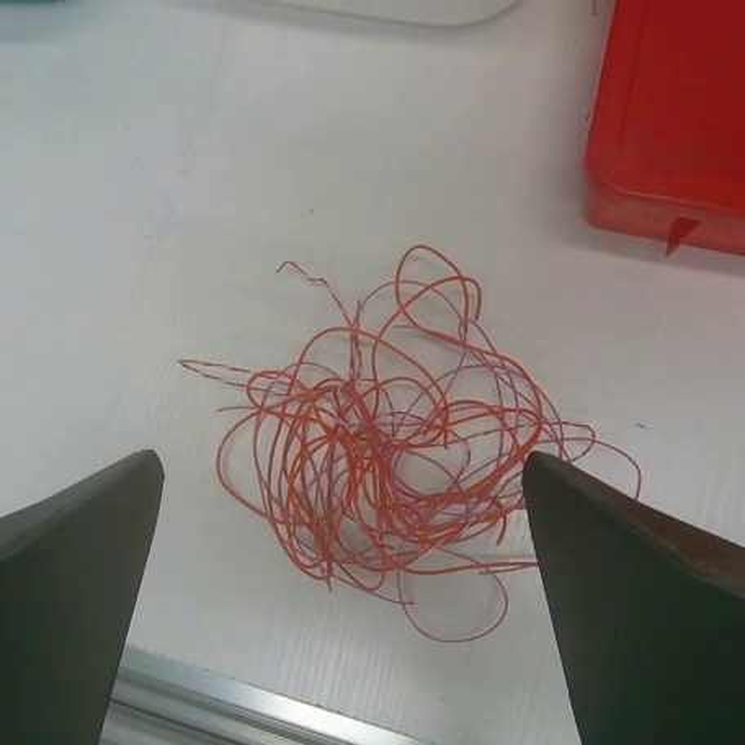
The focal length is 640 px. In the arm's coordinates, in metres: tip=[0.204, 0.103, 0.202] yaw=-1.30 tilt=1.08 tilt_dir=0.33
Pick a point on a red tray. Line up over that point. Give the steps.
Red tray: pixel (726, 142)
Going straight down, the gripper lands at: (389, 488)
Error right in the picture ≈ 0.165 m
Error up in the picture ≈ 0.159 m
Picture right, in the arm's axes = (cos(yaw), sin(yaw)) = (cos(-1.30), sin(-1.30)) = (0.267, -0.964)
Picture up, in the arm's axes = (-sin(yaw), cos(yaw)) = (0.964, 0.267)
Move = error right × picture right + error up × picture up = 0.165 × (0.267, -0.964) + 0.159 × (0.964, 0.267) = (0.197, -0.117) m
Target = tip + move = (0.204, 0.103) + (0.197, -0.117) = (0.401, -0.014) m
Length of the move = √(0.197² + (-0.117)²) = 0.229 m
Lined up before the move (within 0.02 m)? 0.229 ≥ 0.02, so no
